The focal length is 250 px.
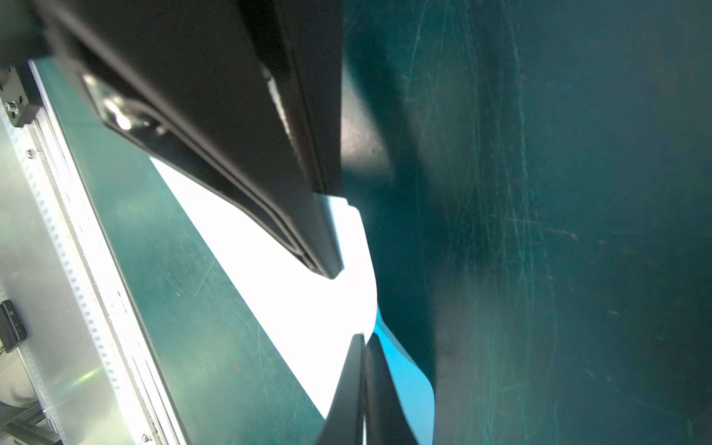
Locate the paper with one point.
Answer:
(309, 299)

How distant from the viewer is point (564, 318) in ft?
0.36

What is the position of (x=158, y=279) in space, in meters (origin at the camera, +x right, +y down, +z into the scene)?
(-0.195, 0.062, 0.246)

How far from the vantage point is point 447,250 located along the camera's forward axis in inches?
4.96

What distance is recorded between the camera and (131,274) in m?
0.27

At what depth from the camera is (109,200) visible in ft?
0.84

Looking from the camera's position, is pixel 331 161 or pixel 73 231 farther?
pixel 73 231

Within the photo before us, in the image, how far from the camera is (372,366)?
8.0 cm

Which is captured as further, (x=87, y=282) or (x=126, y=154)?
(x=87, y=282)

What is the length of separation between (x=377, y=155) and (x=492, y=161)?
0.05 meters

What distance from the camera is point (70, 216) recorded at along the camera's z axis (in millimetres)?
300

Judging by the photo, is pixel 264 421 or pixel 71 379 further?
pixel 71 379

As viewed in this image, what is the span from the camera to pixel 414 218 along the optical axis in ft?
0.43

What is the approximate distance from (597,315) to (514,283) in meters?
0.03

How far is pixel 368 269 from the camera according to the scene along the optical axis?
3.82 inches

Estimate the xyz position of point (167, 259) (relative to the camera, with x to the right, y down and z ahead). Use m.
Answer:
(-0.176, 0.041, 0.233)

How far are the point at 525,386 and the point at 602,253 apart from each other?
0.07m

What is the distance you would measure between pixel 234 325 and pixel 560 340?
8.66 inches
